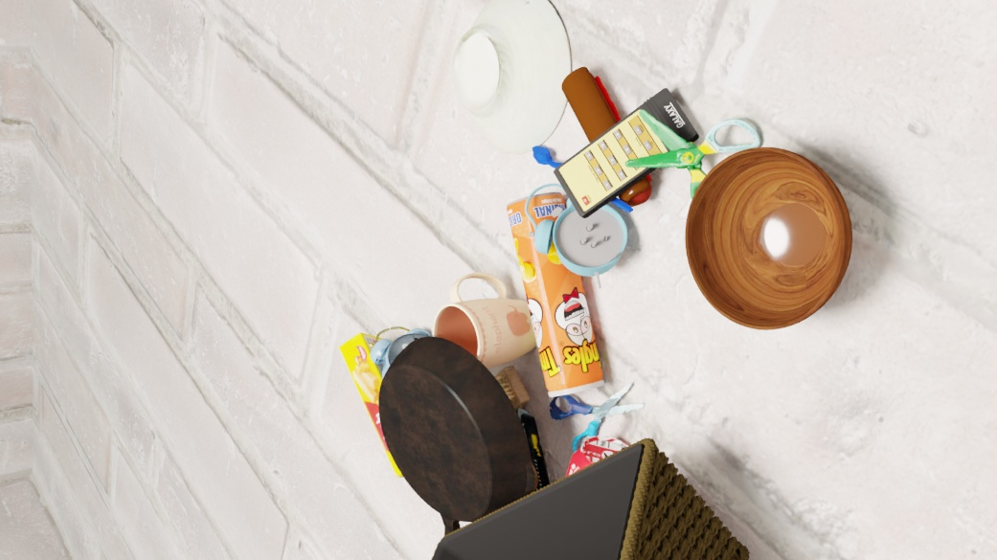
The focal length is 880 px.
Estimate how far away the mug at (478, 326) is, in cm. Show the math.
Edges: (450, 292), (536, 345)
Real size across the view ~ 11.6 cm
Size in pixels = sqrt((536 - 450)**2 + (345 - 292)**2) = 101 px
Depth = focal length * real size / size in pixels = 880 * 11.6 / 101 = 101.1 cm
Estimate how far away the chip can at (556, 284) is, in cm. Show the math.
Edges: (534, 195), (577, 393)
Real size across the view ~ 21.8 cm
Size in pixels = sqrt((577 - 534)**2 + (393 - 195)**2) = 203 px
Depth = focal length * real size / size in pixels = 880 * 21.8 / 203 = 94.5 cm
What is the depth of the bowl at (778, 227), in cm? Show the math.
Edges: (767, 147), (767, 330)
Real size across the view ~ 15.2 cm
Size in pixels = 330 - 147 = 183 px
Depth = focal length * real size / size in pixels = 880 * 15.2 / 183 = 73.1 cm
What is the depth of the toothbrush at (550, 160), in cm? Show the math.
Edges: (532, 149), (633, 207)
Real size across the view ~ 11.9 cm
Size in pixels = sqrt((633 - 532)**2 + (207 - 149)**2) = 116 px
Depth = focal length * real size / size in pixels = 880 * 11.9 / 116 = 90.3 cm
